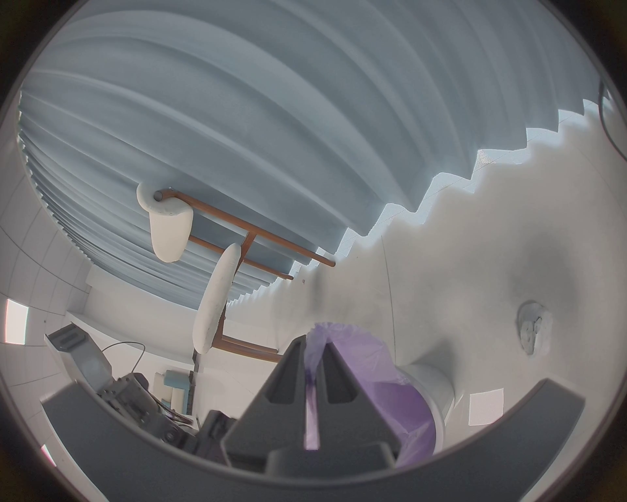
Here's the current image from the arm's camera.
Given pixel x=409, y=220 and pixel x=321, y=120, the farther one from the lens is pixel x=409, y=220.
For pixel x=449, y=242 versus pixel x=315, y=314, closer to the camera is pixel x=449, y=242.
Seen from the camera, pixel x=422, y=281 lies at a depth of 17.2 in.
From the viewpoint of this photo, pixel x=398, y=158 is 15.7 in away.
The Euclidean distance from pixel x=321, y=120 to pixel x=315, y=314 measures 28.3 in.
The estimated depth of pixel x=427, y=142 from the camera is 15.1 in.
